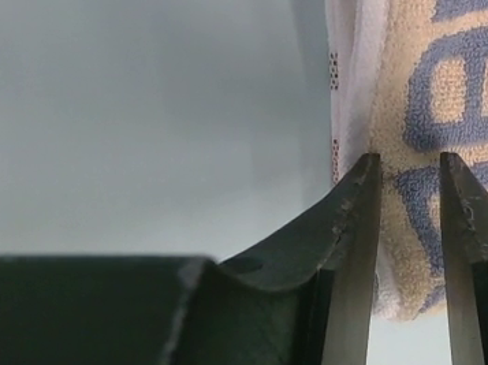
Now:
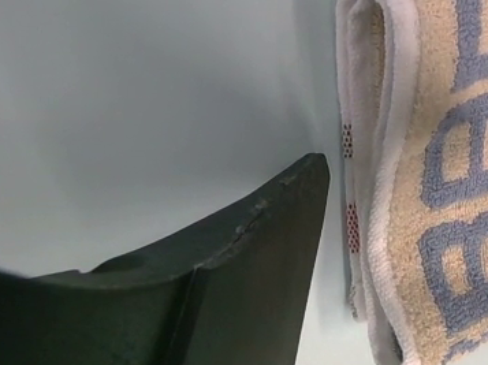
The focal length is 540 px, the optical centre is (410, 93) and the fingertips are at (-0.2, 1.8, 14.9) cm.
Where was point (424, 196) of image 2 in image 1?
[407, 134]
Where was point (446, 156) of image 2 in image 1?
[435, 93]
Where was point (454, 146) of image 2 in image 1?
[445, 83]
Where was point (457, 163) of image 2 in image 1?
[449, 103]
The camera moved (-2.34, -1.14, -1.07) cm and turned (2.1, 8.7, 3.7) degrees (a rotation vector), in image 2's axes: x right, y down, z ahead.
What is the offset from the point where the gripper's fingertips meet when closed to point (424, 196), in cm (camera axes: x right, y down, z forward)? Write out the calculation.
In image 1: (407, 134)
Lens distortion: small
Without the rotation = (407, 134) rotated by (-2.1, -8.7, -3.7) degrees = (328, 157)
Parallax in x = 328 - 424 = -96 px
Pixels from centre = 328 - 410 = -82 px
Depth = (focal length * move right - pixels from centre * move ahead) / parallax = (540 * (-2.34) - (-82) * (-1.07)) / (-96) = (-1263.6 - 87.74) / (-96) = -1351.34 / (-96) = 14.1 cm
Right of the camera = (x - centre x) * depth / focal length = (424 - 410) * 14.1 / 540 = 0.4 cm
Down from the camera = (y - centre y) * depth / focal length = (196 - 93) * 14.1 / 540 = 2.7 cm
Offset = (right, down, depth) - fingertips = (0.4, 2.7, 14.1) - (-0.2, 1.8, 14.9) = (0.6, 0.9, -0.8) cm
Would the fingertips close on that exact spot? yes
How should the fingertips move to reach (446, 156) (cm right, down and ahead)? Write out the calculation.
In image 1: (435, 93)
Lens distortion: small
Without the rotation = (435, 93) rotated by (-2.1, -8.7, -3.7) degrees = (353, 114)
Parallax in x = 353 - 446 = -93 px
Pixels from centre = 353 - 410 = -57 px
Depth = (focal length * move right - pixels from centre * move ahead) / parallax = (540 * (-2.34) - (-57) * (-1.07)) / (-93) = (-1263.6 - 60.99) / (-93) = -1324.59 / (-93) = 14.2 cm
Right of the camera = (x - centre x) * depth / focal length = (446 - 410) * 14.2 / 540 = 0.9 cm
Down from the camera = (y - centre y) * depth / focal length = (156 - 93) * 14.2 / 540 = 1.7 cm
Offset = (right, down, depth) - fingertips = (0.9, 1.7, 14.2) - (-0.2, 1.8, 14.9) = (1.1, -0.1, -0.7) cm
Would the fingertips close on that exact spot? yes
